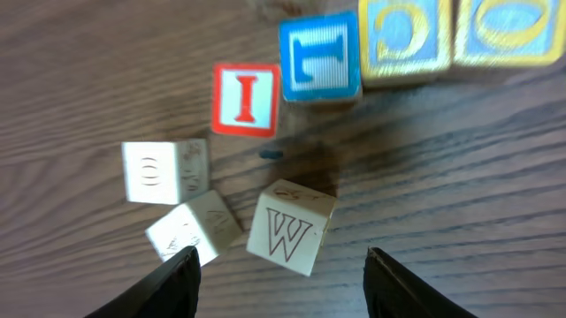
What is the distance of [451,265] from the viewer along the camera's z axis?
13.1 centimetres

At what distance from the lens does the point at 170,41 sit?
162 mm

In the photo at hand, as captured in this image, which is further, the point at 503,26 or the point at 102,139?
the point at 102,139

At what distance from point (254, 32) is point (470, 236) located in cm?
14.1

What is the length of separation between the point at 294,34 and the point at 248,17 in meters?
0.050

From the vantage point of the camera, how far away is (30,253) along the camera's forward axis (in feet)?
0.734

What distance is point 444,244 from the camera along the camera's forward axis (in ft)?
0.431

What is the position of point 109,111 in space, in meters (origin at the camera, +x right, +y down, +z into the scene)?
(-0.110, -0.030, 0.182)

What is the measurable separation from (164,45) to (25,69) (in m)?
0.119

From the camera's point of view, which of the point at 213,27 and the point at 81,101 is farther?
the point at 81,101

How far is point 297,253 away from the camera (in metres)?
0.121

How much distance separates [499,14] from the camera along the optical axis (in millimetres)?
90

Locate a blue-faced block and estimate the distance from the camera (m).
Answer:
(320, 57), 0.108 m

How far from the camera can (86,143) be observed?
19.2 cm

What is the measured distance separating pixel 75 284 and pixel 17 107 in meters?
0.138

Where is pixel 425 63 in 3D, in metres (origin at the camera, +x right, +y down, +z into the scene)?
(0.050, -0.032, 0.098)

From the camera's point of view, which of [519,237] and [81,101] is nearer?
[519,237]

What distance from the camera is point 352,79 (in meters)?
0.105
